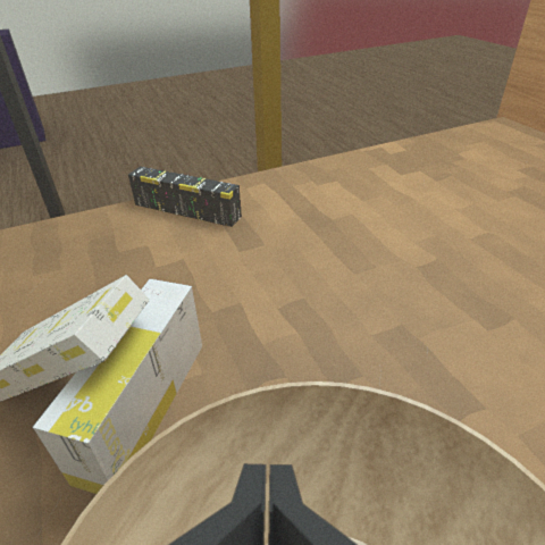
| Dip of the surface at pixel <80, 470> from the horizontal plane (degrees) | 90 |
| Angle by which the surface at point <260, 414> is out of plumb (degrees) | 33 |
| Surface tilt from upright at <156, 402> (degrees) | 0 |
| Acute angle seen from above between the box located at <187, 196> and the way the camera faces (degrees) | 65 |
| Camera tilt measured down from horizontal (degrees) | 38 |
